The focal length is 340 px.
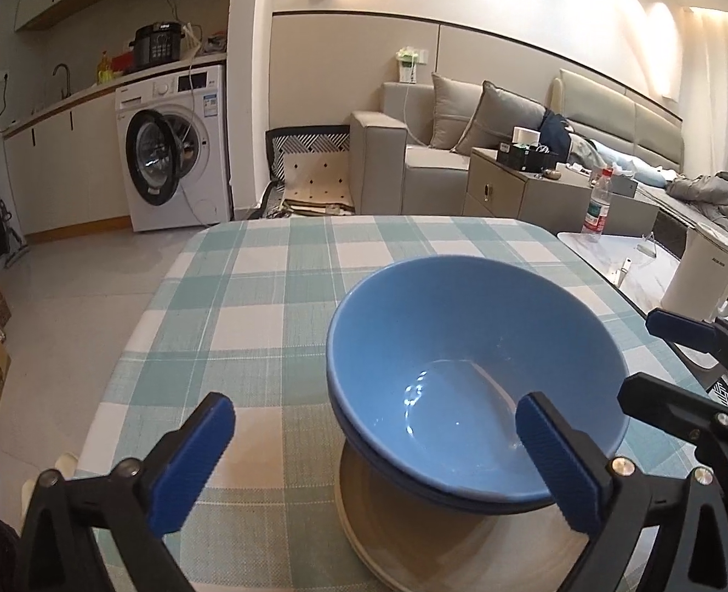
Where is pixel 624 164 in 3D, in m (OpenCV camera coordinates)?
(1.669, -0.852, 1.560)

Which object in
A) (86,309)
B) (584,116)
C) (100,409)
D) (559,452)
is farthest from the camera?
(584,116)

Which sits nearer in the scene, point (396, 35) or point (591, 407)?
point (591, 407)

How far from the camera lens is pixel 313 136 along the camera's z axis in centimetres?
193.6

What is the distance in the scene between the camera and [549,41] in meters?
1.612

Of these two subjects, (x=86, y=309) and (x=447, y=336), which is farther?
(x=86, y=309)

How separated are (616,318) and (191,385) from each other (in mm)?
531

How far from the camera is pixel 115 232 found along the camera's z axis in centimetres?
159.8

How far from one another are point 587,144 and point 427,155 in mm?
920

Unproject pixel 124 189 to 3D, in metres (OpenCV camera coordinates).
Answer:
(-1.377, -0.605, 1.492)

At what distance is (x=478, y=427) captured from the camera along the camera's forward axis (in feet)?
0.665

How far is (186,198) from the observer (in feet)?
4.946

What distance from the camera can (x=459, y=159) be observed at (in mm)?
1543

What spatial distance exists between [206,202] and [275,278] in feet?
4.583

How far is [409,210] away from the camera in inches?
59.87

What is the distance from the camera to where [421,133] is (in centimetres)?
184.3

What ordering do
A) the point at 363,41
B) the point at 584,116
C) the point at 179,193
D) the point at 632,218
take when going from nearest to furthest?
the point at 632,218 < the point at 179,193 < the point at 363,41 < the point at 584,116

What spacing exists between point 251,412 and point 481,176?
114.9 cm

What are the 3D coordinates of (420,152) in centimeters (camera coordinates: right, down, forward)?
(29.0, -74.7, 161.6)

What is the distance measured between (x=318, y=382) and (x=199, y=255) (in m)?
0.311

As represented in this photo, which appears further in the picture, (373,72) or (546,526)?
(373,72)

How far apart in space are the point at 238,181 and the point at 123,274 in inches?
29.00

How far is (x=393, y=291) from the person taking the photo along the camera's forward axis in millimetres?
220
